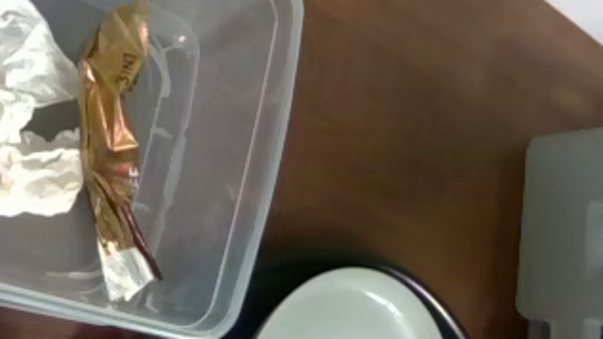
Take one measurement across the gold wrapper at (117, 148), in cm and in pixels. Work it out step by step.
Physical size: about 15.1 cm
Endpoints: (112, 13), (124, 297)
Size in the image = sqrt((124 - 112)^2 + (297 - 13)^2) = 284 px
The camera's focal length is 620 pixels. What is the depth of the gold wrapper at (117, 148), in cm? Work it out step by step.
Distance = focal length * physical size / size in the image = 620 * 15.1 / 284 = 33.0 cm
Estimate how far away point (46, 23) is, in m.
0.347
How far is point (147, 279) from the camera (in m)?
0.320
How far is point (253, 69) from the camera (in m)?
0.320
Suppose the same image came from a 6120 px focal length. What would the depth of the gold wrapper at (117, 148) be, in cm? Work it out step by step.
Distance = focal length * physical size / size in the image = 6120 * 15.1 / 284 = 325.4 cm
